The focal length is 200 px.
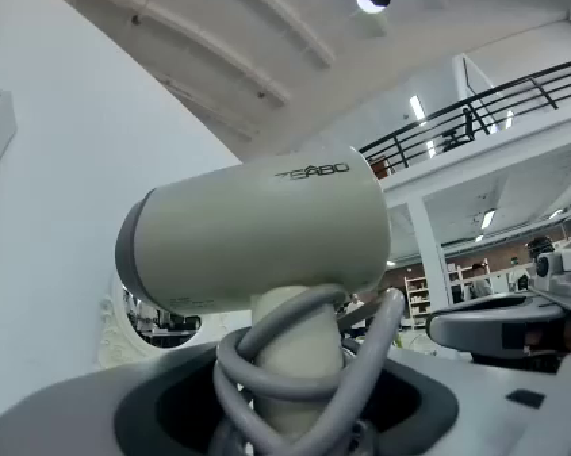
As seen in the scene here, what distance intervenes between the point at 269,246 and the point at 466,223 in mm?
5039

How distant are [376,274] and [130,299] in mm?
1047

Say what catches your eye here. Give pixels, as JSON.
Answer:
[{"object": "grey cord", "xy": [303, 418]}]

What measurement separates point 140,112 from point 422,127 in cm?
389.1

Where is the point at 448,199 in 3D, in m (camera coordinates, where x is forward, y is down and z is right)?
(2.537, -0.455, 2.393)

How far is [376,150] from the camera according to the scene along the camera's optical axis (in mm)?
3484

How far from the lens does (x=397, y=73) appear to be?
3.549m

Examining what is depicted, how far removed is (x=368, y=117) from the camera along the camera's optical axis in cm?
445.7

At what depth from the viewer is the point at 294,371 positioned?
66mm

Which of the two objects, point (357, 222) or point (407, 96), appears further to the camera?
point (407, 96)

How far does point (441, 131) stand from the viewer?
271.1 centimetres

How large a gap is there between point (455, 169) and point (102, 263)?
11.121 feet

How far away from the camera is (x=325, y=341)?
0.073m

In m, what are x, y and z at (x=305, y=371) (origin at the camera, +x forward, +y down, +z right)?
(0.066, 0.053, 0.007)

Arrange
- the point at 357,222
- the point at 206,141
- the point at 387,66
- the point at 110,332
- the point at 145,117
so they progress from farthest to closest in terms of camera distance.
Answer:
1. the point at 387,66
2. the point at 206,141
3. the point at 145,117
4. the point at 110,332
5. the point at 357,222

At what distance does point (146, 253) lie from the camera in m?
0.092

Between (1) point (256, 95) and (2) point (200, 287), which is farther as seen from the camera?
(1) point (256, 95)

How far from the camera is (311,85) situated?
4.403m
